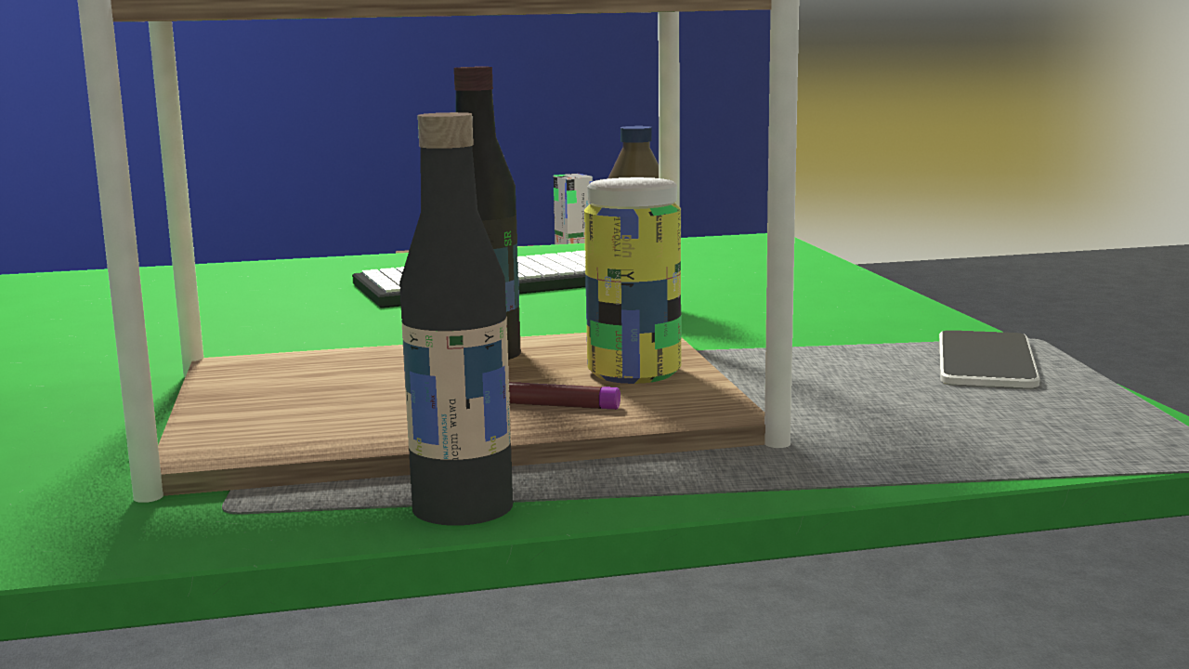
- How long would a straight line from the spot at 226,384 to the spot at 1104,484 be in inches? Reply in plain English.
- Going straight from the spot at 226,384 to the spot at 1104,484 covers 24.8 inches.
- Find out if the bottle located at 454,341 is farther than 12 inches from the camera
- Yes.
- From this vantage point, how far off is the spot at 76,665 in inches? Reply in plain English.
- The distance from the camera to the spot at 76,665 comes out to 91.5 inches.
- Give me the depth of the jar located at 633,280. Answer in inches. Reply in plain English.
- Seen from the camera, the jar located at 633,280 lies at a depth of 37.0 inches.
- Can you tell me whether the phone located at 987,360 or the spot at 388,439 is closer to the camera? Reply in plain English.
- Depth-wise, of the phone located at 987,360 and the spot at 388,439, the nearer is the spot at 388,439.
